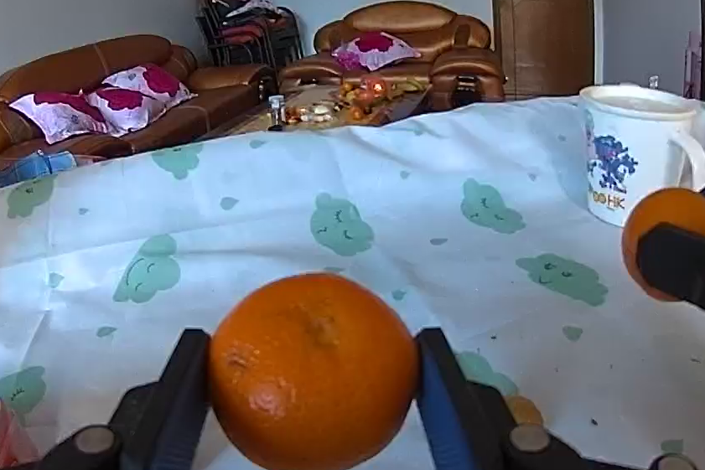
Input: Tell me if the dimpled mandarin at (314, 369) would slide into a 0.018 metres opening without touching the sides.
[A] No
[B] Yes
Output: A
